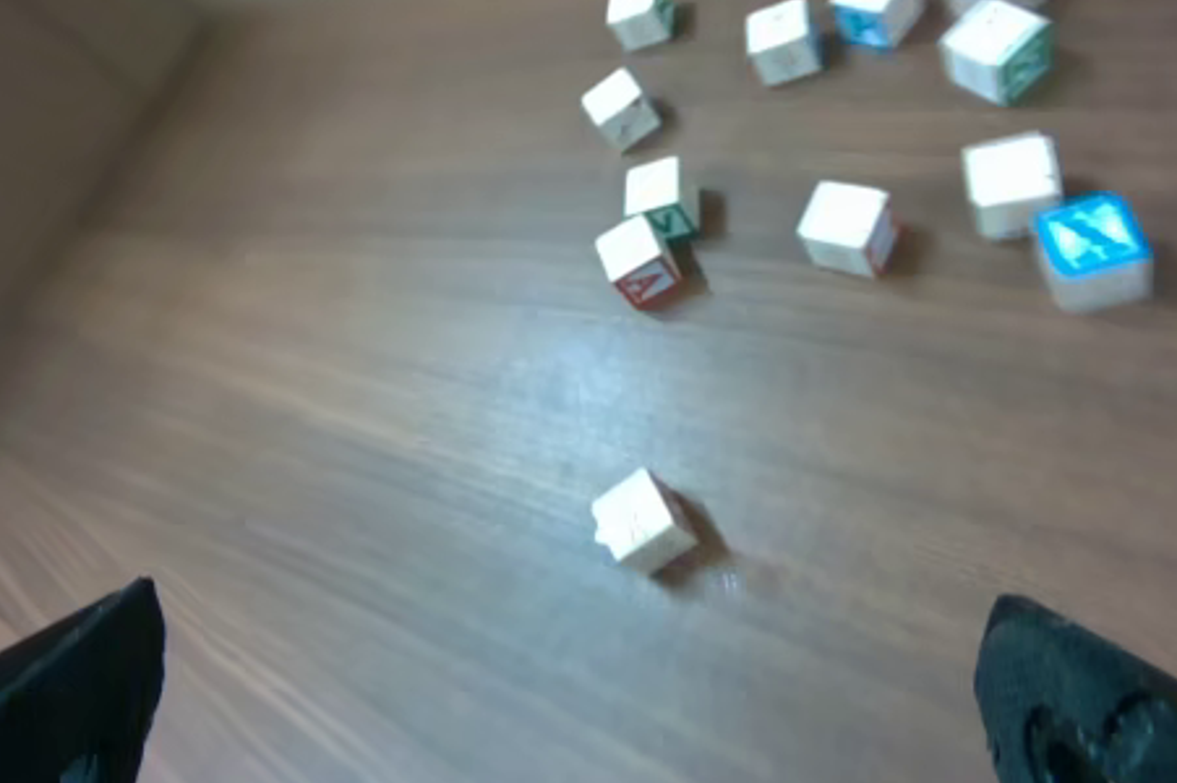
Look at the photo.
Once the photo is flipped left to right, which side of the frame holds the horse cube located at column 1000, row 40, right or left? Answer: Left.
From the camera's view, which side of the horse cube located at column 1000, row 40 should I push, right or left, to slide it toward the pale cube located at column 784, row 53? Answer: Right.
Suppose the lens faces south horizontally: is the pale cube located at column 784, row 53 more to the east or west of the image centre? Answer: West.
